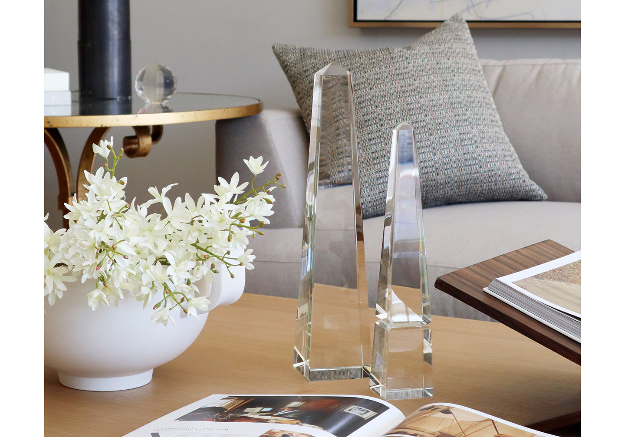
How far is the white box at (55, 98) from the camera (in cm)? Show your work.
Endpoints: (43, 98), (71, 98)
True size ≈ 6.1 cm
Size in the image = 71 - 43 = 28 px
Focal length ≈ 1520 px
Distance from the camera = focal length × true size / size in the image = 1520 × 6.1 / 28 = 331.1 cm
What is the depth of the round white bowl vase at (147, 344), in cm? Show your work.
Endpoints: (43, 317), (242, 294)
True size ≈ 22.6 cm
Size in the image = √((242 - 43)² + (317 - 294)²) = 200 px
Distance from the camera = focal length × true size / size in the image = 1520 × 22.6 / 200 = 171.8 cm
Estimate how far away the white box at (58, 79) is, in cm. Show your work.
Endpoints: (43, 79), (69, 79)
True size ≈ 5.7 cm
Size in the image = 69 - 43 = 26 px
Distance from the camera = focal length × true size / size in the image = 1520 × 5.7 / 26 = 333.2 cm
